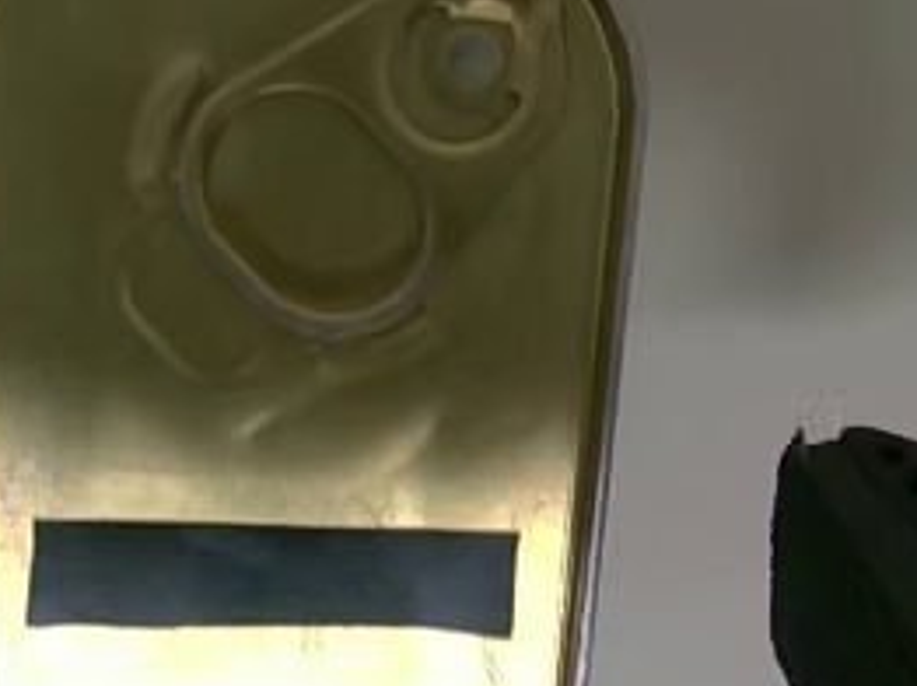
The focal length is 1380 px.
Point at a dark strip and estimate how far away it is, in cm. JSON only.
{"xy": [267, 579], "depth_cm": 12.2}
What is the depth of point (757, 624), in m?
0.174
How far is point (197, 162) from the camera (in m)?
0.112
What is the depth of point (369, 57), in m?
0.110
